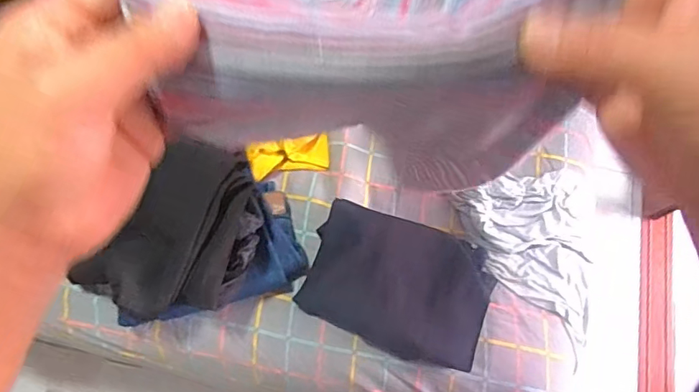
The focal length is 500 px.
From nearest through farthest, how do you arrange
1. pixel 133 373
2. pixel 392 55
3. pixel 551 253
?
pixel 392 55
pixel 551 253
pixel 133 373

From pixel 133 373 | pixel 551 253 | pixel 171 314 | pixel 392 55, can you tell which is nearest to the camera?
pixel 392 55

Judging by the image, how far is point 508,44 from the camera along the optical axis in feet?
0.569

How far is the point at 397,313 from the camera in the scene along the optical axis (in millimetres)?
724

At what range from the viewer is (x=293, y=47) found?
18.3cm

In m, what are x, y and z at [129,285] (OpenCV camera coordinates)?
(-0.288, 0.117, 0.672)

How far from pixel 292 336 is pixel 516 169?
454 millimetres

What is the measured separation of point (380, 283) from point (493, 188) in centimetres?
25.1

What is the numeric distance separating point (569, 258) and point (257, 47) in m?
0.739

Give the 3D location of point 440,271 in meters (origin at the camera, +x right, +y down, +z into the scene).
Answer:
(0.134, 0.111, 0.735)

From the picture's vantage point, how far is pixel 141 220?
2.203ft

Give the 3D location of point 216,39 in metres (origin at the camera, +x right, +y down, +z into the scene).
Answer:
(-0.049, -0.058, 0.187)

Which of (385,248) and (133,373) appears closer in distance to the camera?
(385,248)

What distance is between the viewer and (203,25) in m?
0.186

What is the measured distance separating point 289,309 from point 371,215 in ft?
0.597

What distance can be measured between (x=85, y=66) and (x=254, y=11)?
61mm

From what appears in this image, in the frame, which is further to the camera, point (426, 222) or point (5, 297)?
point (426, 222)

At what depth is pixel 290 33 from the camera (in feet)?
0.601

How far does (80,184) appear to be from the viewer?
180mm

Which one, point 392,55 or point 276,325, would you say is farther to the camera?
point 276,325

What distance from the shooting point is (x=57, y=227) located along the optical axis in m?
0.185

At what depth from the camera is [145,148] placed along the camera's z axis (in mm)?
226

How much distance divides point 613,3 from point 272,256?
24.26 inches
